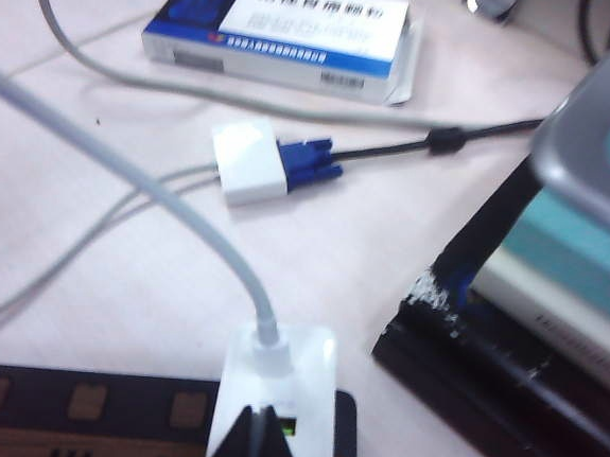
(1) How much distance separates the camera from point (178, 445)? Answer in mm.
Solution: 191 millimetres
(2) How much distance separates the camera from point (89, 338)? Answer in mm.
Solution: 249 millimetres
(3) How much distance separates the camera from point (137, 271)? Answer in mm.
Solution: 271 millimetres
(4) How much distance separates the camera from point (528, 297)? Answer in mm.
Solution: 189 millimetres
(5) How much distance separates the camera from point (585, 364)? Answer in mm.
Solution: 188 millimetres
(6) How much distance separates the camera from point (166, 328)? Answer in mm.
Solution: 253 millimetres
